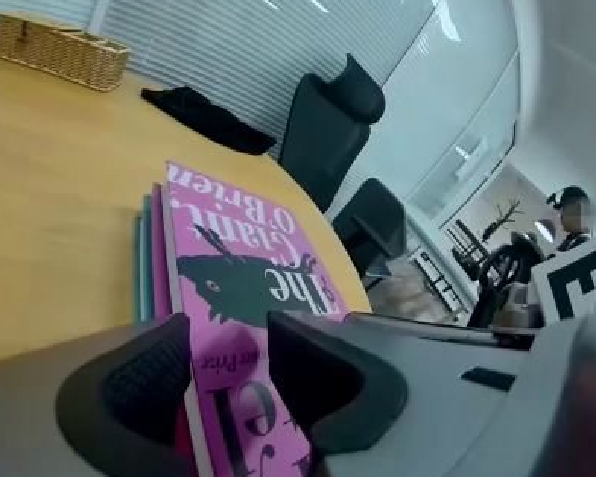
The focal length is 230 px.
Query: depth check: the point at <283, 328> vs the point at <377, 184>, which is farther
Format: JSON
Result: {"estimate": "point at <377, 184>"}
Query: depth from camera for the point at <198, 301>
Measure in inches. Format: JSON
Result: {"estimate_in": 4.1}
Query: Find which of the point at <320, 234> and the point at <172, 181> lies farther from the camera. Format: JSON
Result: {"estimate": "point at <320, 234>"}
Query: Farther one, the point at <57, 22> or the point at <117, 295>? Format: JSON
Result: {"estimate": "point at <57, 22>"}
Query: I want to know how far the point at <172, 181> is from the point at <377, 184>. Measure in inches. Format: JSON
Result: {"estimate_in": 46.7}
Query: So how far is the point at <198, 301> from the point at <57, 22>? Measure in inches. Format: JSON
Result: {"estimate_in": 30.9}
